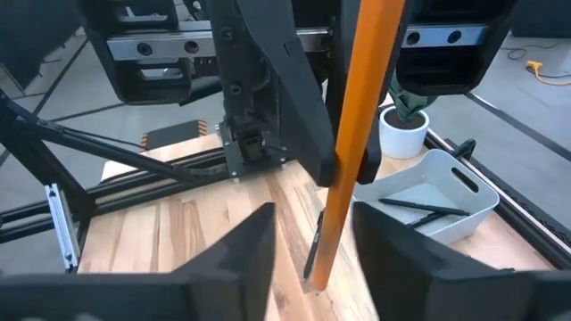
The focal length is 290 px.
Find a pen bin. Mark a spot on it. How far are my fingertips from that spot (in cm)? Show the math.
Where the fingertips would meet: at (314, 211), depth ≈ 10.9 cm
Pen bin: at (437, 183), depth ≈ 53.3 cm
Ahead = object depth - fingertip depth = 53.3 - 10.9 = 42.4 cm
Right of the fingertips ≈ 26.9 cm
Down from the fingertips ≈ 2.1 cm
Total distance = √(ahead² + right² + down²) = √(42.4² + 26.9² + 2.1²) = 50.3 cm
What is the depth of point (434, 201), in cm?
52.0
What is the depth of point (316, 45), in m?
0.13
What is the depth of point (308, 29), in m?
0.13
